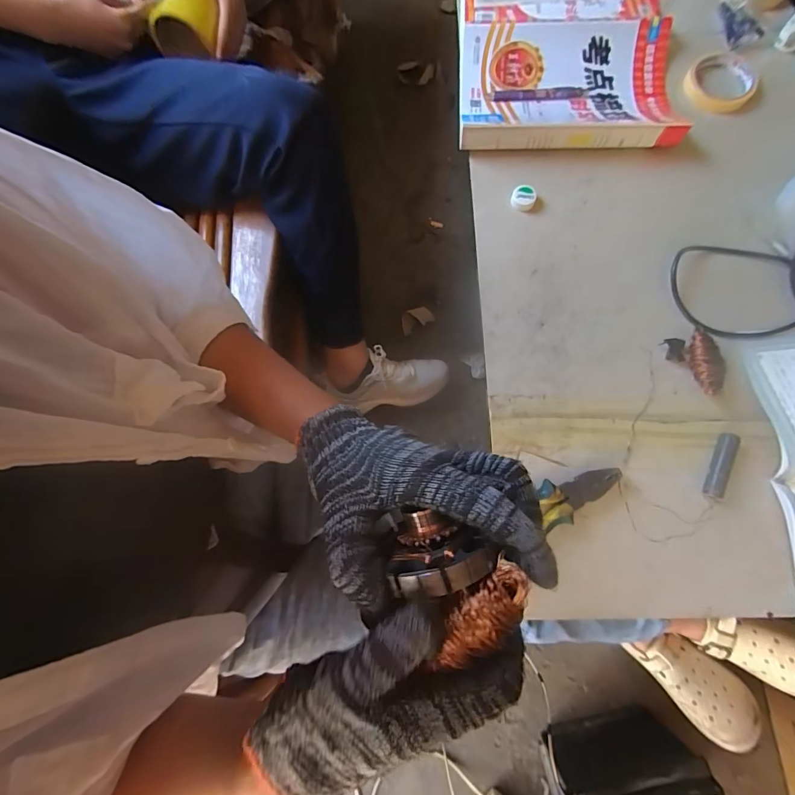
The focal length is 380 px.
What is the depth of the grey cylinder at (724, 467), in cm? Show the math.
Edges: (731, 433), (710, 499)
Actual size ~ 7.6 cm
Size in the image = sqrt((731 - 710)**2 + (499 - 433)**2) = 69 px
Distance = focal length * actual size / size in the image = 380 * 7.6 / 69 = 41.9 cm
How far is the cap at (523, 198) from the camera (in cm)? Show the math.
Edges: (523, 184), (523, 212)
Actual size ~ 3.8 cm
Size in the image = 212 - 184 = 28 px
Distance = focal length * actual size / size in the image = 380 * 3.8 / 28 = 51.6 cm
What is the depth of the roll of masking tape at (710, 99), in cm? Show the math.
Edges: (682, 83), (759, 83)
Actual size ~ 11.0 cm
Size in the image = 759 - 682 = 77 px
Distance = focal length * actual size / size in the image = 380 * 11.0 / 77 = 54.3 cm
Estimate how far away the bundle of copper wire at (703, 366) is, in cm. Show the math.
Edges: (692, 334), (721, 390)
Actual size ~ 7.4 cm
Size in the image = sqrt((721 - 692)**2 + (390 - 334)**2) = 63 px
Distance = focal length * actual size / size in the image = 380 * 7.4 / 63 = 44.6 cm
